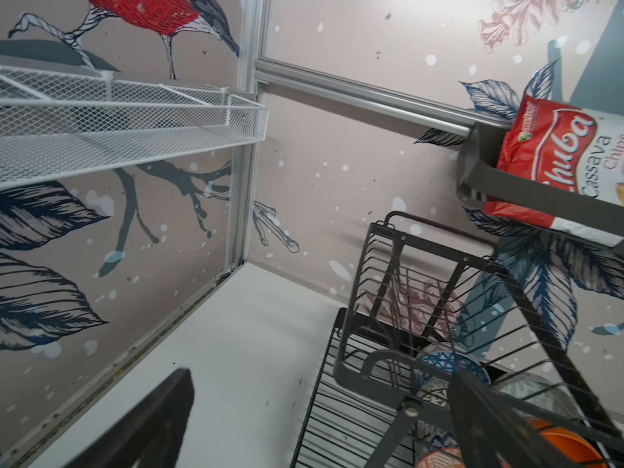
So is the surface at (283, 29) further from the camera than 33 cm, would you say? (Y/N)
Y

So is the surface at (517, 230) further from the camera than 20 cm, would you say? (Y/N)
Y

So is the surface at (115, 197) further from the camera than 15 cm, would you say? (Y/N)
Y

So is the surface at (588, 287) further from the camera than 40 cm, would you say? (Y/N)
Y

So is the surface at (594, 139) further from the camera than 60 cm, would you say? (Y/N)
N

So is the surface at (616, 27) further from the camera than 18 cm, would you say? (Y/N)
Y

